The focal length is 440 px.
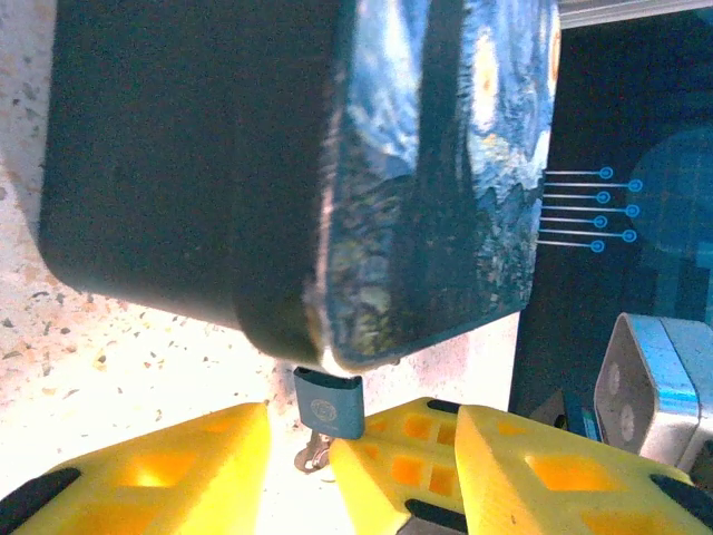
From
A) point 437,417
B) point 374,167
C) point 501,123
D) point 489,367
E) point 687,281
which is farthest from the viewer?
point 687,281

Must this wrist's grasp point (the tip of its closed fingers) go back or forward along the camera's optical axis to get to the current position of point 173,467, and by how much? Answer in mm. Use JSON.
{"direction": "back", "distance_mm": 22}

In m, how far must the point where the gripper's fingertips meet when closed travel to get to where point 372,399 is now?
0.149

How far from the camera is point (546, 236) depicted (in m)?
0.679

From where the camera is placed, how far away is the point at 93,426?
10.4cm

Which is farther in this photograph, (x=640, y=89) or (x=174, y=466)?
(x=640, y=89)

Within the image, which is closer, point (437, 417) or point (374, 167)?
point (374, 167)

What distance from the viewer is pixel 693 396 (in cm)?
10.6

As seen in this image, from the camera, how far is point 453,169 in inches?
3.40

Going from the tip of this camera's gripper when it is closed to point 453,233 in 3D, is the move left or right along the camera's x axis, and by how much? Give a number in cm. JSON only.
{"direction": "right", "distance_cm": 1.9}

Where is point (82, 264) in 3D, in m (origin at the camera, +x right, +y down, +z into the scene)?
(-0.053, 0.000, 0.083)

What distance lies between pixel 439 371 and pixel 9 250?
11.56 inches

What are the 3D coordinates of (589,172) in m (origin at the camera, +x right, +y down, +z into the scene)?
(0.356, -0.144, 0.656)

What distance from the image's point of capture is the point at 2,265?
0.281ft

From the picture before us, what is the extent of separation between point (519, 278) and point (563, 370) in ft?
1.919

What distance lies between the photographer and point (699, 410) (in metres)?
0.104

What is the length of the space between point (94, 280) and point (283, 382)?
98 millimetres

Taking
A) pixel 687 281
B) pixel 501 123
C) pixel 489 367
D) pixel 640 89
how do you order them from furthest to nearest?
pixel 640 89 > pixel 687 281 > pixel 489 367 > pixel 501 123

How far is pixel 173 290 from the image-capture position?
6.9 centimetres

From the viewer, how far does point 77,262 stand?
3.28 inches

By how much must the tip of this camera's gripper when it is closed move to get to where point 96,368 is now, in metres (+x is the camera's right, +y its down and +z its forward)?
(-0.064, -0.010, 0.011)

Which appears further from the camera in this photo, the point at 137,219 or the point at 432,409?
the point at 432,409

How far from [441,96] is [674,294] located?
670 mm

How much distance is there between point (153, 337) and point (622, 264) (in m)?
0.674

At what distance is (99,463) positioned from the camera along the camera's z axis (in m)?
0.065

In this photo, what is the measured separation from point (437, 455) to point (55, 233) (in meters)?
0.133

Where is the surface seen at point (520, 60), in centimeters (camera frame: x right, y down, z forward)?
(4.6, -5.8, 12.1)
